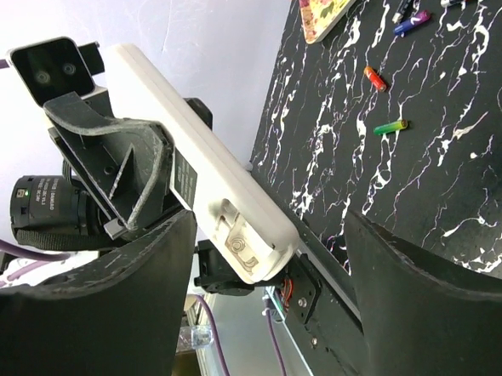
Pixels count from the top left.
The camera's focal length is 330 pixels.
the reddish battery along-axis offset from fingertips (millimetres)	284
the reddish battery sideways distance from gripper (millimetres)	right 120
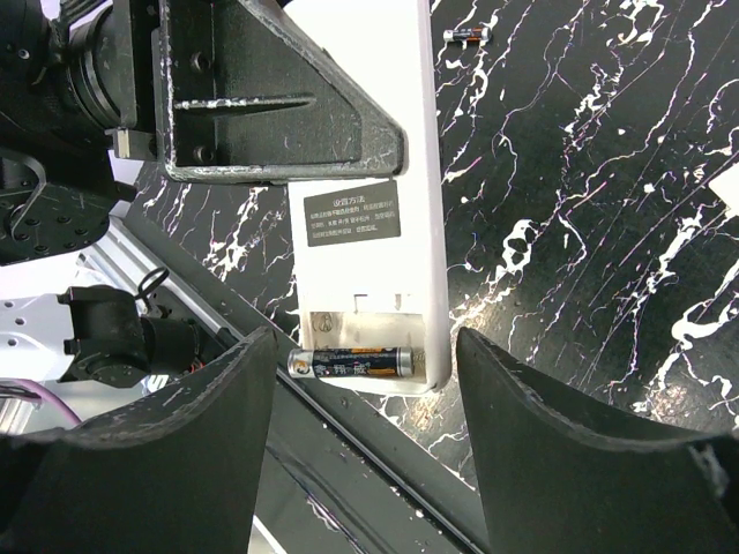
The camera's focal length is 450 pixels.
the battery at x=342, y=362 sideways distance from gripper (millimetres)	left 9
